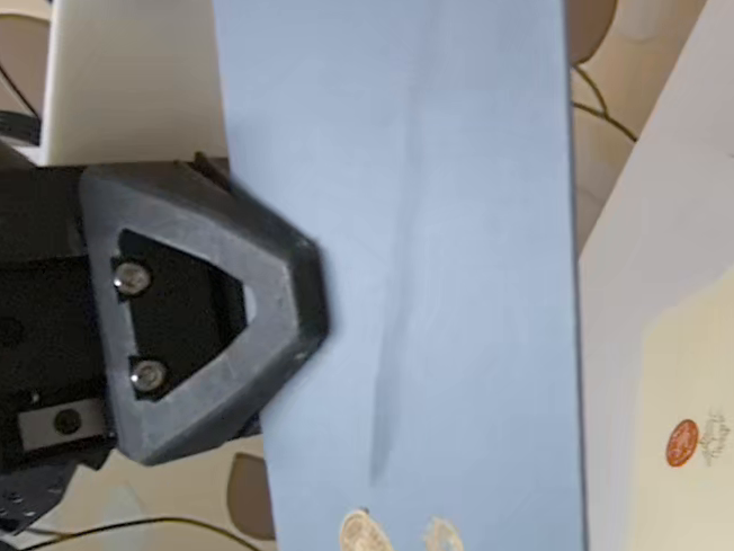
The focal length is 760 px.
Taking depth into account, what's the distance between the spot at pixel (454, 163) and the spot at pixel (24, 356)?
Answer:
0.149 metres.
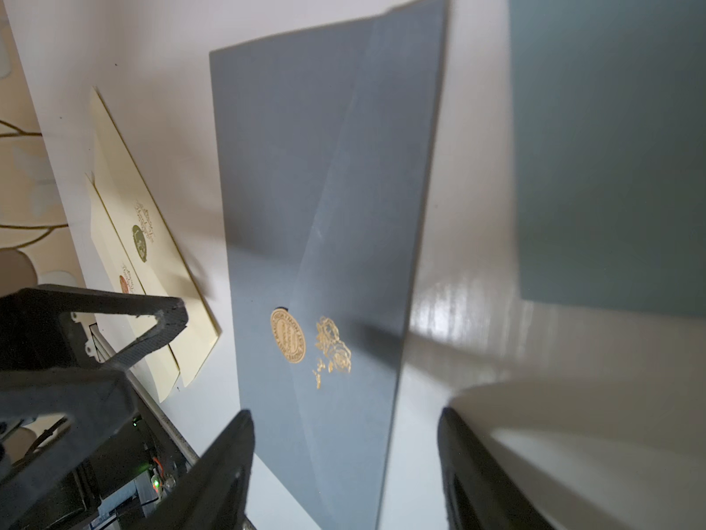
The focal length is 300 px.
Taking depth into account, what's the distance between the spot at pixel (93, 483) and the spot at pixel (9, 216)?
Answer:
0.427 metres.
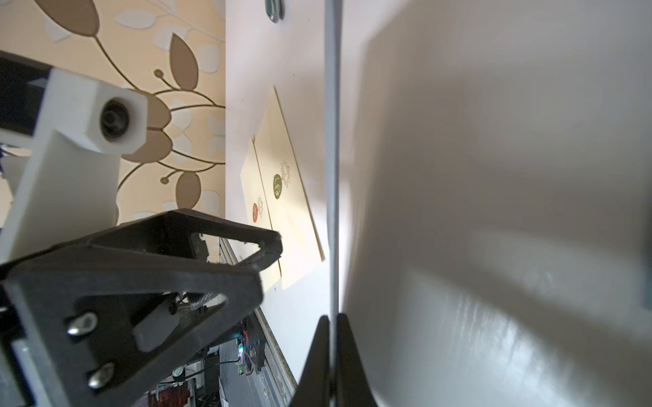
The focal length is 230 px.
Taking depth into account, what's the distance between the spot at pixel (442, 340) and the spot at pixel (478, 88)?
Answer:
0.112 metres.
